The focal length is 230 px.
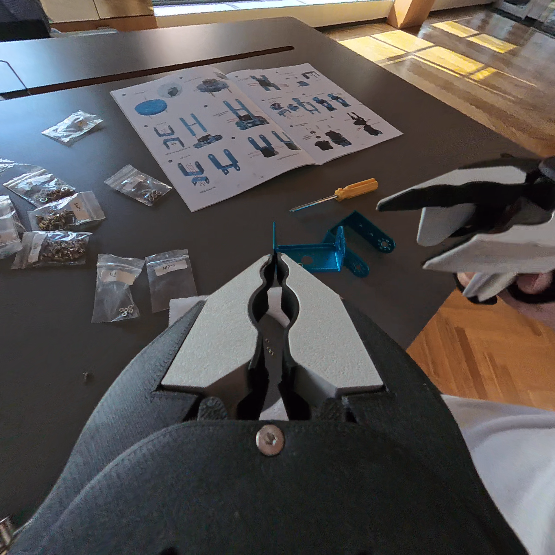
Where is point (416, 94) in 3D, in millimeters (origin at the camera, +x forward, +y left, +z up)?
(528, -316, 415)

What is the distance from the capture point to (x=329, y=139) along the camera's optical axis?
15.27 inches

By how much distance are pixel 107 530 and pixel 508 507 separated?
247 mm

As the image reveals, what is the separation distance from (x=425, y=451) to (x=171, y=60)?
645mm

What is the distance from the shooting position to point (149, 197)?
0.906 ft

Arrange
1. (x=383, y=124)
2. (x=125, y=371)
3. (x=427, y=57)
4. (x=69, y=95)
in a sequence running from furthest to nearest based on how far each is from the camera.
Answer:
(x=427, y=57) → (x=383, y=124) → (x=69, y=95) → (x=125, y=371)

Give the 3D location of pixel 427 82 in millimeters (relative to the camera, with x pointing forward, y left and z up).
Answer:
(3400, -2197, 2851)

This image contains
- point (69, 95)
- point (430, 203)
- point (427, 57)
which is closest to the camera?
point (430, 203)

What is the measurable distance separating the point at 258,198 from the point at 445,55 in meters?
6.051

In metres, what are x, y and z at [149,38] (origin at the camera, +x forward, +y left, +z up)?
(0.476, 0.263, 0.488)

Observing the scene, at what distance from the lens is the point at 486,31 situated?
4.956 m

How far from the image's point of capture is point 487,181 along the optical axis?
0.153 metres

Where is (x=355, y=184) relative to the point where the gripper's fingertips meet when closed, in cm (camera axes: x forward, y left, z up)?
(16.8, -10.8, 11.4)

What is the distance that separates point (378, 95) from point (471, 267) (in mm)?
544

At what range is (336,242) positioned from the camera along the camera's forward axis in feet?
0.500

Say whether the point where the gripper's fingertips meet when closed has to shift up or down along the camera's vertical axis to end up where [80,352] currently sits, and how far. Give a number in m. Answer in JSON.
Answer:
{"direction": "down", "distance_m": 0.075}

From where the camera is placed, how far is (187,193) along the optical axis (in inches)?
11.39

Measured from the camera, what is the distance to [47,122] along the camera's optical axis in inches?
12.36

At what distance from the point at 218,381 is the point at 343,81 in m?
0.651

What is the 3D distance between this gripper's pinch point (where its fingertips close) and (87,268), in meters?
0.196

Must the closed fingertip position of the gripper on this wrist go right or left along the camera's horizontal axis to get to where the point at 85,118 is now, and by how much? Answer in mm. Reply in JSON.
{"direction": "left", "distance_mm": 264}

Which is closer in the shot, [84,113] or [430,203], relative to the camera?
[430,203]

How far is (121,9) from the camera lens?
1985mm

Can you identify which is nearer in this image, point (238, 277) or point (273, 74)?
point (238, 277)

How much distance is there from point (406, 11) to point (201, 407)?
694.6cm

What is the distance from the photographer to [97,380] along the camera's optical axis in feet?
0.598

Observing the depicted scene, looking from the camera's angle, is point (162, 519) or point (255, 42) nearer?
point (162, 519)
